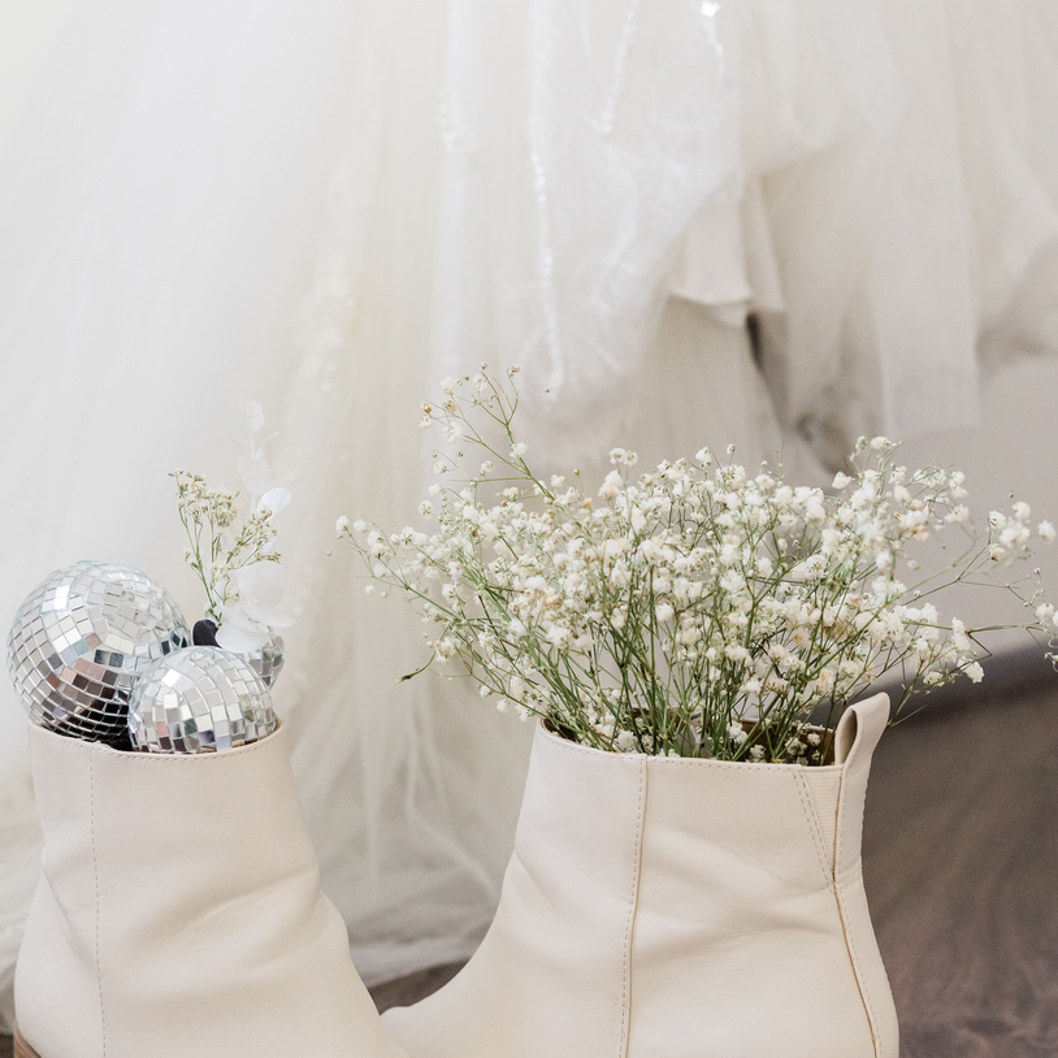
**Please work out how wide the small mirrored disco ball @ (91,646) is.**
61 mm

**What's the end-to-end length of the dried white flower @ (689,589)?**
226 mm

